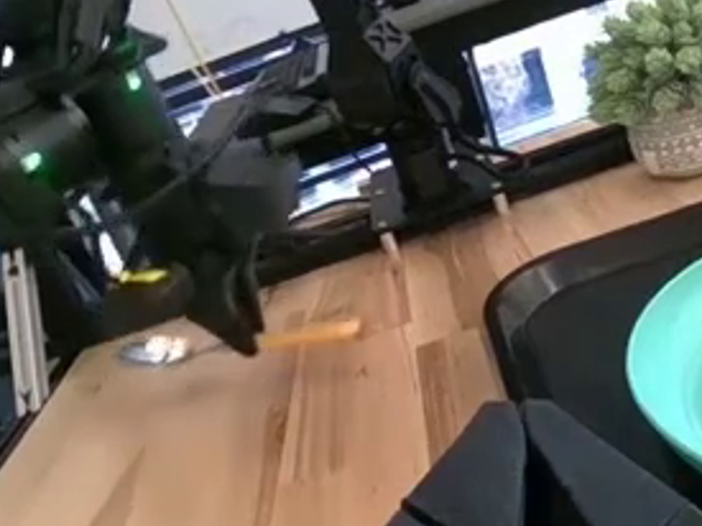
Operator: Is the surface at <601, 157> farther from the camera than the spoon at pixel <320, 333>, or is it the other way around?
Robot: surface at <601, 157>
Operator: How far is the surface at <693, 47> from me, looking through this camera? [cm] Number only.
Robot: 60.0
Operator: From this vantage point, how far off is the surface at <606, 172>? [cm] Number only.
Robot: 73.9
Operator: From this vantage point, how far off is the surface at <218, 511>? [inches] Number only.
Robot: 18.4
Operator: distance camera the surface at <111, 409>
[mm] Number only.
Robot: 660
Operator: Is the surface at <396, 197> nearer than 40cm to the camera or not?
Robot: no
